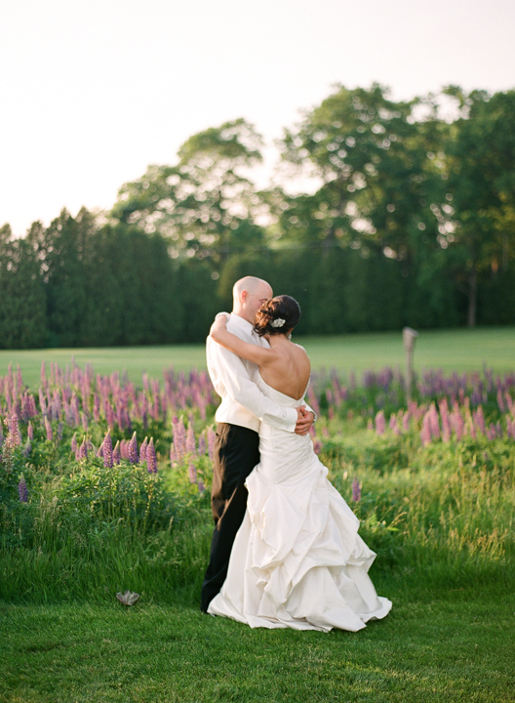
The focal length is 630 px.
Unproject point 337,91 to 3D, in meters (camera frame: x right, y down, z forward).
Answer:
(4.08, -13.18, 31.79)

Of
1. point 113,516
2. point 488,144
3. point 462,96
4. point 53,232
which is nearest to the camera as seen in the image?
point 113,516

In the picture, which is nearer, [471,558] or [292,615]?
[292,615]

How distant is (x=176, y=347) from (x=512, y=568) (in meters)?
8.60

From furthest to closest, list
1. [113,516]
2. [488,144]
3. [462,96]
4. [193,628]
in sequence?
[462,96]
[488,144]
[113,516]
[193,628]

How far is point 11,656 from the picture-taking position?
304 centimetres

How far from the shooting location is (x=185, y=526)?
465 cm

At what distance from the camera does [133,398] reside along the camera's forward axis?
21.9 feet

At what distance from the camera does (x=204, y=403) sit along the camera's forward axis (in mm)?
7984

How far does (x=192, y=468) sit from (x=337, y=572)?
1693mm

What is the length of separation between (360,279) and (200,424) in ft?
59.1

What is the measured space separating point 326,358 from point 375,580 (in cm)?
1182

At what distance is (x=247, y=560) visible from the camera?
12.2 feet

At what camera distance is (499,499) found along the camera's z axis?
18.8 ft

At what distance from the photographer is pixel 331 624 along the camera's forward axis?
141 inches

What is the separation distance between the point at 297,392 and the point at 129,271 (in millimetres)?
7320

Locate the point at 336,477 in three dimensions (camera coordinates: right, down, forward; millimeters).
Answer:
(709, 1139, 5764)

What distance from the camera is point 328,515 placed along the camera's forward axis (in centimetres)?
375

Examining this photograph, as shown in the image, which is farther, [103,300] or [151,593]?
[103,300]

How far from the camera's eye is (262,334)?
379cm

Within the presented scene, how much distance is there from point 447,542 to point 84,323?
5.60m

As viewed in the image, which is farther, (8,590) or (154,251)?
(154,251)

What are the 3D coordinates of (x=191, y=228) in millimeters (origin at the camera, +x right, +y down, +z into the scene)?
(-2925, -5443, 28082)
